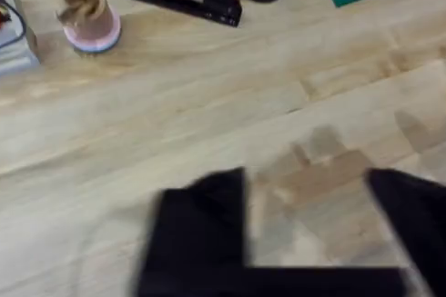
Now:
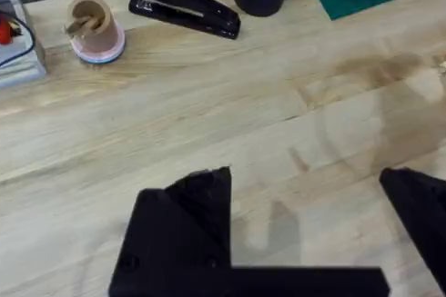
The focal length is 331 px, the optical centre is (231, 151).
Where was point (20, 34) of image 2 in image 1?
[9, 19]
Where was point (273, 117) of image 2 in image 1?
[275, 110]
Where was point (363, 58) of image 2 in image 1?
[368, 48]
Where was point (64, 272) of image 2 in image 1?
[61, 270]
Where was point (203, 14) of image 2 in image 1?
[203, 0]
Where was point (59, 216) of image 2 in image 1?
[55, 212]
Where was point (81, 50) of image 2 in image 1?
[75, 37]
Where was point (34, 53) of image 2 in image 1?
[24, 40]
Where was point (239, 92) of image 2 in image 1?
[241, 83]
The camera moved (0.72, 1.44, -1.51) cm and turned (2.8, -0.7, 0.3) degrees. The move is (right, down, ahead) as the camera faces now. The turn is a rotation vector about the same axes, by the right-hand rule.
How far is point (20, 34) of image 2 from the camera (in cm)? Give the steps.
Same point in image 1: (9, 19)
Lens distortion: small
Corrected for the turn = (9, 19) rotated by (-2.8, 0.7, -0.3) degrees = (18, 39)
Shift in y = 39 - 34 = 5 px, too small to triangulate
Depth: about 46.9 cm
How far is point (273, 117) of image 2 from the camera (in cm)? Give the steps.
Same point in image 1: (275, 110)
Lens distortion: small
Corrected for the turn = (275, 110) rotated by (-2.8, 0.7, -0.3) degrees = (279, 126)
Shift in y = 126 - 117 = 9 px, too small to triangulate
Depth: about 53.6 cm
